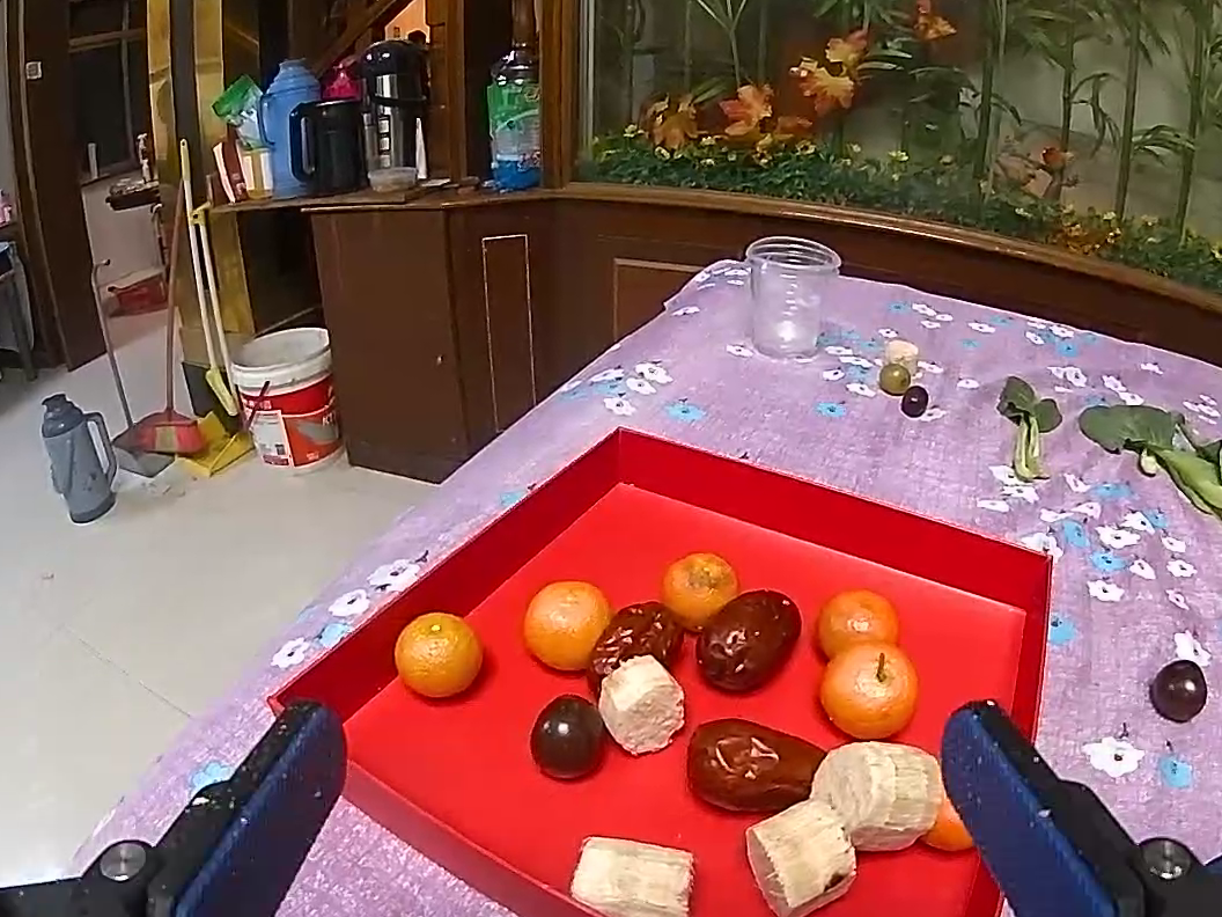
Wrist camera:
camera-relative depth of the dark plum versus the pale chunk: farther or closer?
Closer.
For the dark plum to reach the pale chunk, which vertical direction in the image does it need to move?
Up.
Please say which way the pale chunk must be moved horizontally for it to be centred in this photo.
Left.
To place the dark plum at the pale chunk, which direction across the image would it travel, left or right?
Right.
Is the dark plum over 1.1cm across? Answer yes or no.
Yes.
